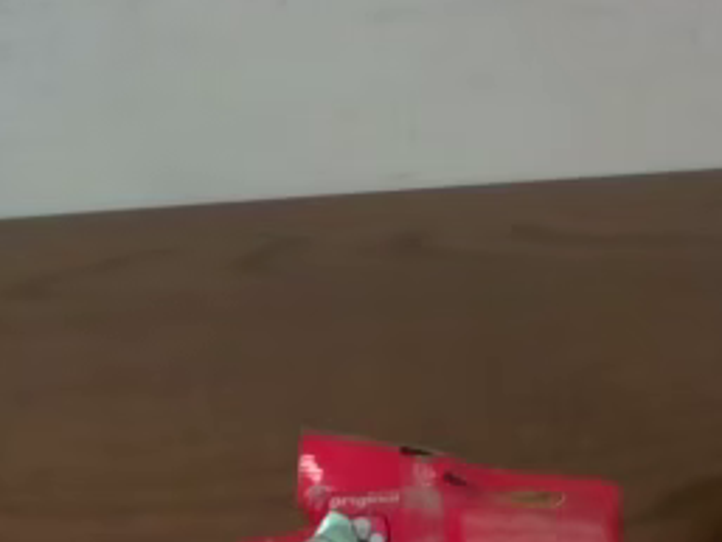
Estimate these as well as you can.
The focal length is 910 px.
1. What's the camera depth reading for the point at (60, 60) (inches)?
21.8 inches
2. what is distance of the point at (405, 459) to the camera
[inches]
13.5 inches
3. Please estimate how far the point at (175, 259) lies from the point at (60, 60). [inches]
5.7 inches
